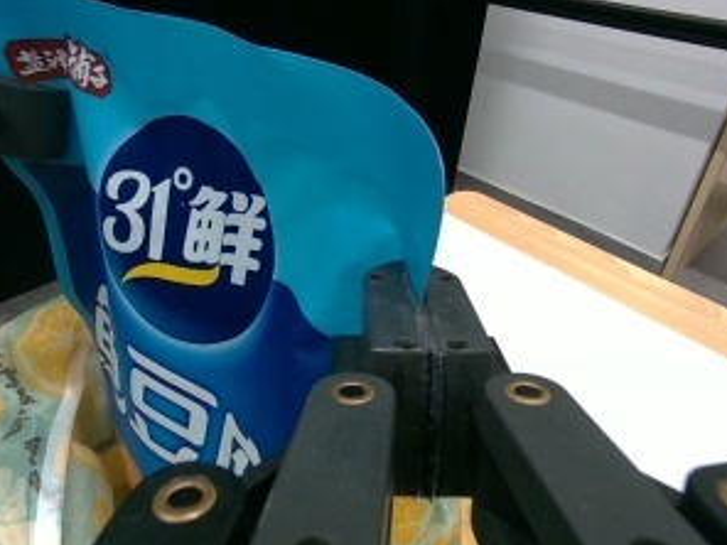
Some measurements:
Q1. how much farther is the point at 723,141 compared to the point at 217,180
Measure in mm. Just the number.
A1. 1079

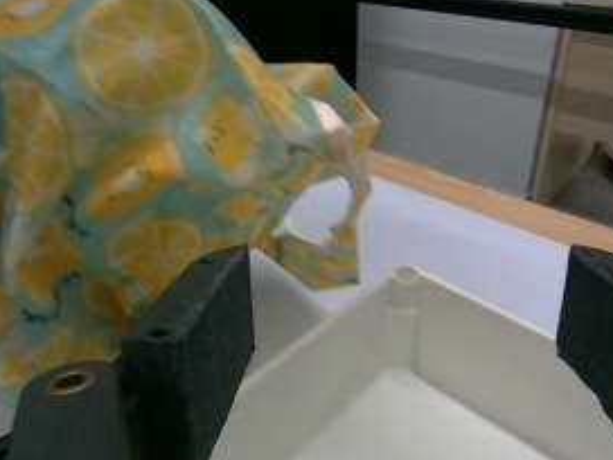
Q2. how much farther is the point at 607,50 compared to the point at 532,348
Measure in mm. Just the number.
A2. 961

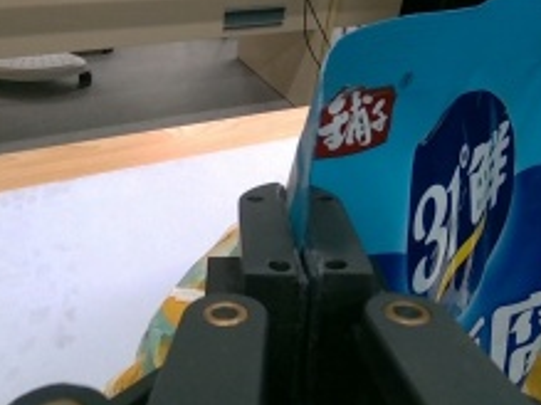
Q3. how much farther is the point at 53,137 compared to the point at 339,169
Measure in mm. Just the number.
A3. 1489

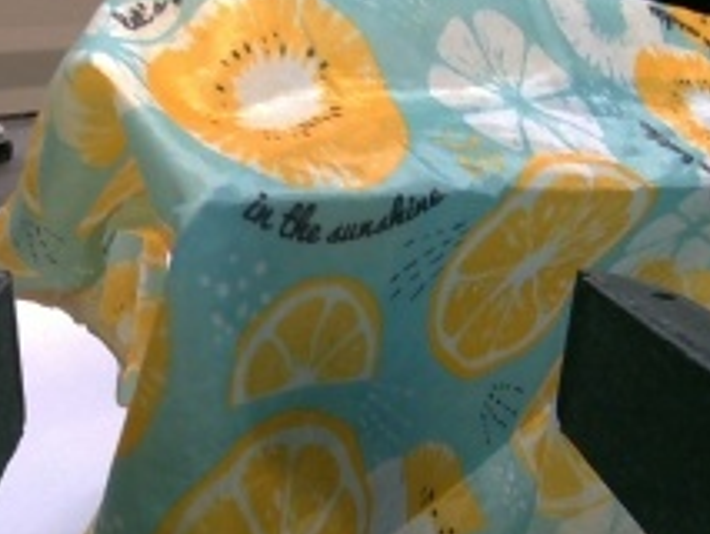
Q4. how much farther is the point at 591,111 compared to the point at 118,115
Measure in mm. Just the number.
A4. 48

